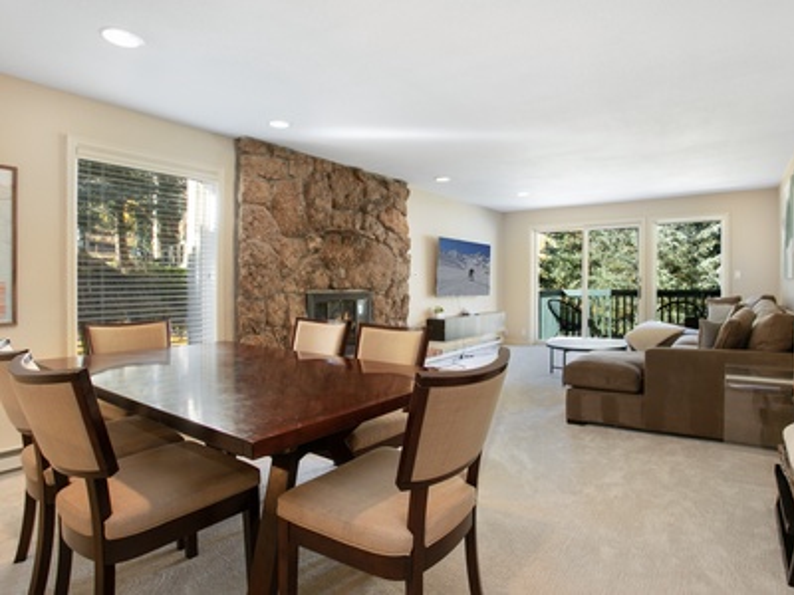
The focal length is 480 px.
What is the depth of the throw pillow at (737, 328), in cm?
326.0
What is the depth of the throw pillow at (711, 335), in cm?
347.9
